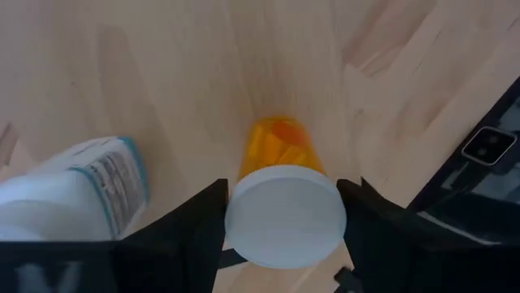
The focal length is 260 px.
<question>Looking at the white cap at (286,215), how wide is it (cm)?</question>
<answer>4.2 centimetres</answer>
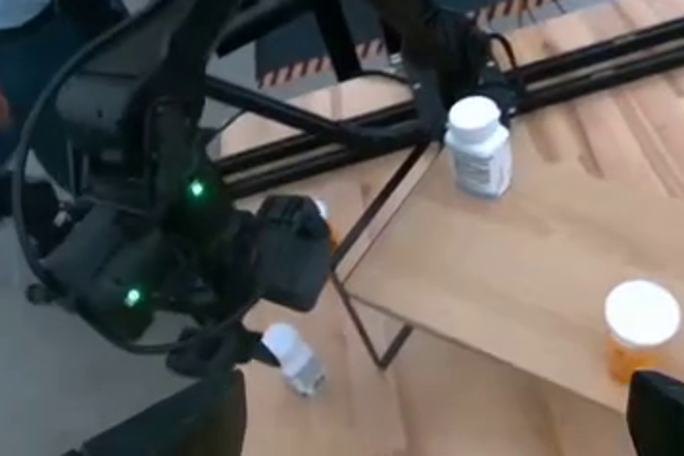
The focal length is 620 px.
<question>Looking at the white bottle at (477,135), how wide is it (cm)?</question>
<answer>4.8 centimetres</answer>
